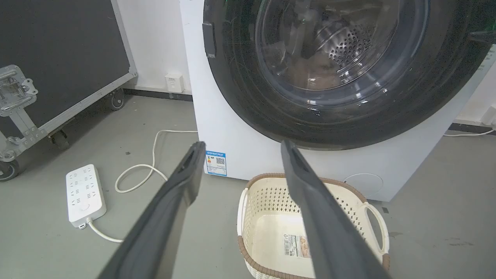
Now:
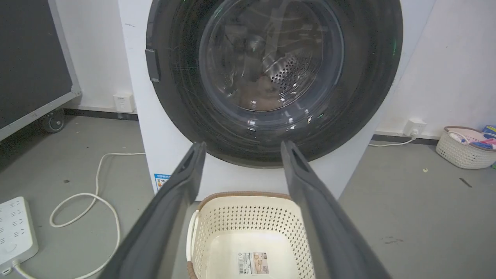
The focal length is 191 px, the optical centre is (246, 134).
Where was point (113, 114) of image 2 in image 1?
[165, 94]
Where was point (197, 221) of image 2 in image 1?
[246, 198]
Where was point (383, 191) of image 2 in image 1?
[450, 187]
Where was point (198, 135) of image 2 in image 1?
[250, 114]
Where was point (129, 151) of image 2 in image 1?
[180, 129]
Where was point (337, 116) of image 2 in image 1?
[413, 96]
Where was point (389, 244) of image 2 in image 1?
[453, 246]
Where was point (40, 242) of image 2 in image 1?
[107, 204]
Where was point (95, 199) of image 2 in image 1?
[152, 170]
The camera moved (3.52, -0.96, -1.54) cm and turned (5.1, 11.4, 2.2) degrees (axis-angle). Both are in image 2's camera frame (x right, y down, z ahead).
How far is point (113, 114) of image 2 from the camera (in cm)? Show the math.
In image 1: (165, 94)
Lens distortion: small
Corrected for the turn = (165, 94) rotated by (-5.1, -11.4, -2.2) degrees = (116, 112)
Shift in x = 116 - 113 = 3 px, too small to triangulate
Depth by eye: about 111.0 cm
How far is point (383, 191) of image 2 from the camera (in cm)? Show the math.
In image 1: (450, 187)
Lens distortion: too large to triangulate
Depth by eye: about 81.5 cm
